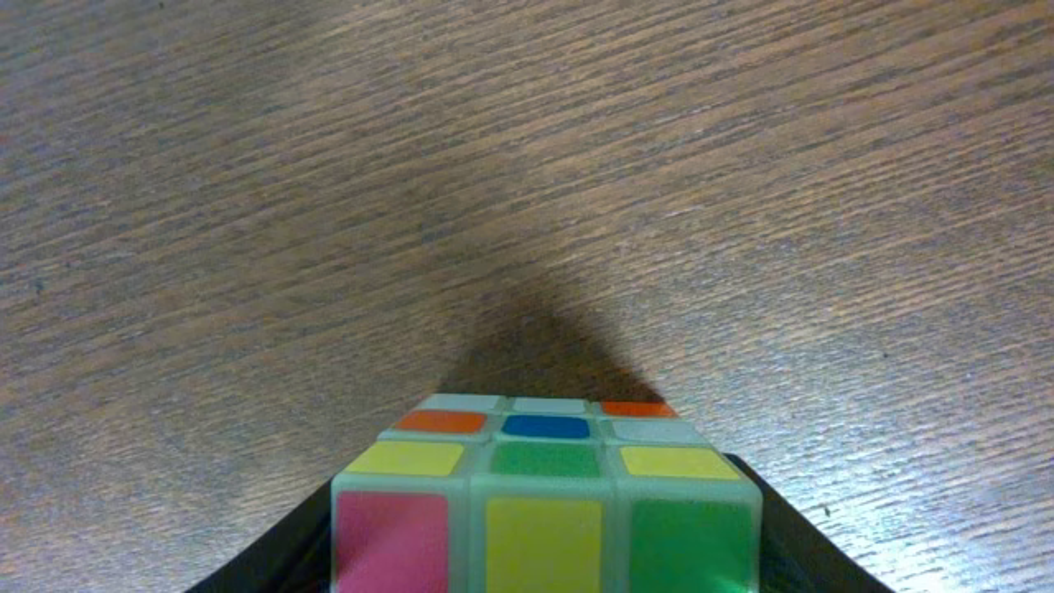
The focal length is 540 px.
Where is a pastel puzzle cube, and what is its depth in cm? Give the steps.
Location: (514, 494)
Endpoints: (331, 493), (760, 493)
Apparent size = 760 - 331 = 429 px
True size: about 5.6 cm
Distance = focal length * true size / apparent size = 540 * 5.6 / 429 = 7.0 cm
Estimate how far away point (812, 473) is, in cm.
12.0
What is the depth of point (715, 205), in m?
0.122
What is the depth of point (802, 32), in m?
0.121
